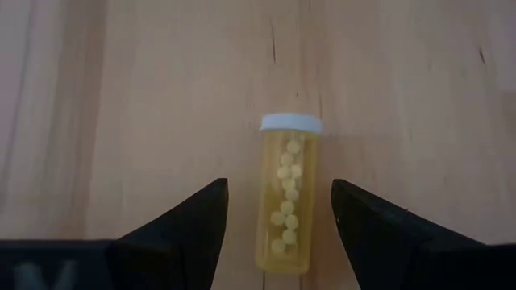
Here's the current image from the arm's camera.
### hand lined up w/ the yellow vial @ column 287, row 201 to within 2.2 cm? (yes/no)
yes

